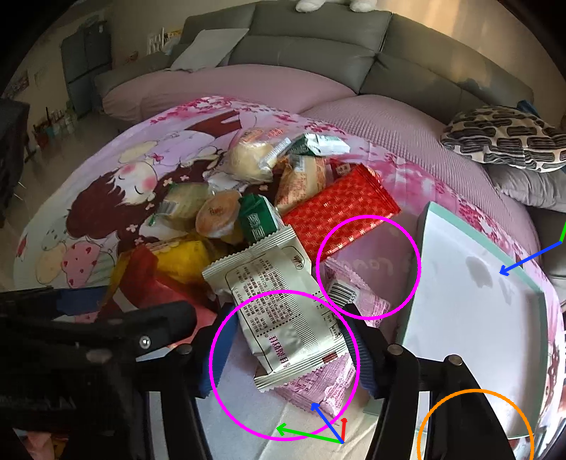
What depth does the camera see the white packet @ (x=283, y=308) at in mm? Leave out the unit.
113
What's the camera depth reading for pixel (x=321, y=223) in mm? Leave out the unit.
184
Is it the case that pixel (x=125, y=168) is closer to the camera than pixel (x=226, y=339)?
No.
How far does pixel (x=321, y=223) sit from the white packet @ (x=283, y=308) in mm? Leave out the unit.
94
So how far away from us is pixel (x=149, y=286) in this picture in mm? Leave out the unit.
104
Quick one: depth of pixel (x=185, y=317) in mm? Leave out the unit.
92
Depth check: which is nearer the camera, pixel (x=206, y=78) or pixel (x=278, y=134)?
pixel (x=278, y=134)
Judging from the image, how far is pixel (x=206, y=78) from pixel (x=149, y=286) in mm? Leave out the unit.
886
